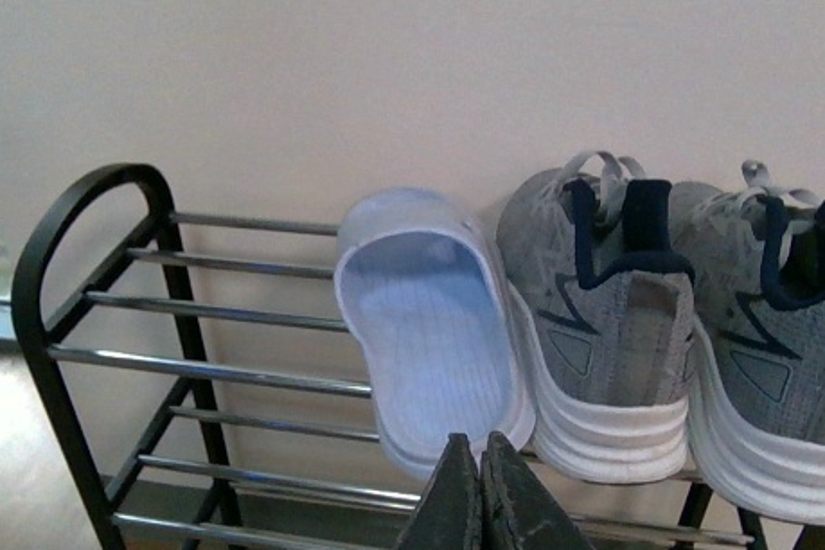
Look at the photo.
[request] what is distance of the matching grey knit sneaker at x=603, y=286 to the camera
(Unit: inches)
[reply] Approximately 12.3 in
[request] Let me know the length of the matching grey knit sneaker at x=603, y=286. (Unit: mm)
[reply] Approximately 175 mm
